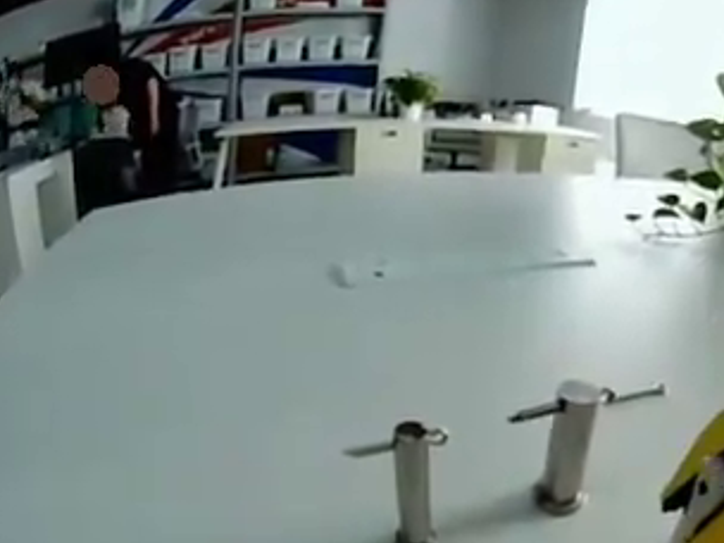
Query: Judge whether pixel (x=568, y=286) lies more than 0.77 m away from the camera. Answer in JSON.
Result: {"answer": false}
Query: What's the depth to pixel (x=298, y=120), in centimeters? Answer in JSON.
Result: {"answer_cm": 357.7}
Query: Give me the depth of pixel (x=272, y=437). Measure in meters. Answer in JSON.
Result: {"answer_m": 0.276}
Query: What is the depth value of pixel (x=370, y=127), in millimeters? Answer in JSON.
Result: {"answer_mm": 2889}
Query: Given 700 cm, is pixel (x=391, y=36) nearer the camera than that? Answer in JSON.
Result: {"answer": true}
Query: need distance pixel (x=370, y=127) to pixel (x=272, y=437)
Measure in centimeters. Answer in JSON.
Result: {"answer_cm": 277.5}
